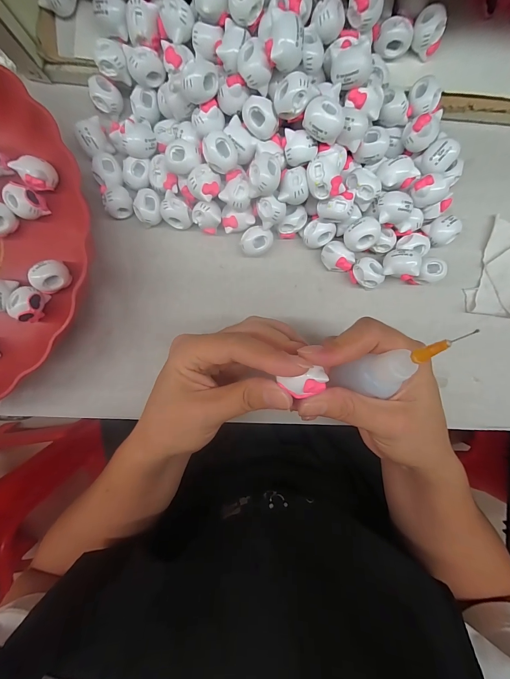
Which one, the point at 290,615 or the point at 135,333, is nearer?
the point at 290,615

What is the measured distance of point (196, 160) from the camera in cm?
19.7

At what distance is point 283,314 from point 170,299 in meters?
0.094

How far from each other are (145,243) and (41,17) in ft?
0.535

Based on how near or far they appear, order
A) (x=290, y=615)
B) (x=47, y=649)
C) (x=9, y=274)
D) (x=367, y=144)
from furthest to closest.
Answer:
(x=9, y=274) > (x=367, y=144) > (x=290, y=615) > (x=47, y=649)

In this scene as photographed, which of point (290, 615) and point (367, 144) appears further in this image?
point (367, 144)

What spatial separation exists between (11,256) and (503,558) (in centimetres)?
47.2

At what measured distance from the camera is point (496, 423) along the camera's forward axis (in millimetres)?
238

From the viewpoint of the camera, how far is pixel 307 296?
24.1 cm

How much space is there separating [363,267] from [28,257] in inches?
10.46

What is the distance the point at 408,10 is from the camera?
0.201 metres

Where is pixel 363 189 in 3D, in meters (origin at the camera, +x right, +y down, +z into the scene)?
(0.076, -0.106, 0.204)

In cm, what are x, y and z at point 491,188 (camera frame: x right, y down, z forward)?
(19.7, -12.7, 23.9)

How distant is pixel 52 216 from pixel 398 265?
0.269 meters

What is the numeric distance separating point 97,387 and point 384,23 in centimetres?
34.4

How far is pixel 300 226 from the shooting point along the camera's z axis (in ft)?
0.736

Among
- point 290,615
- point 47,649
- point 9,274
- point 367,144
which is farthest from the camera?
point 9,274

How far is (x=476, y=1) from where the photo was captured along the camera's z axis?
20.8cm

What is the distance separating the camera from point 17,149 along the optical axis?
0.743ft

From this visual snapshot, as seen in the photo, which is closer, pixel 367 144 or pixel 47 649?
pixel 47 649

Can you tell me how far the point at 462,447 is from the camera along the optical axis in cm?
58.1

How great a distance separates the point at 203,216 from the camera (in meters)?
0.215

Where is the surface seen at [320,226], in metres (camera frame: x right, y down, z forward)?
(0.049, -0.085, 0.217)
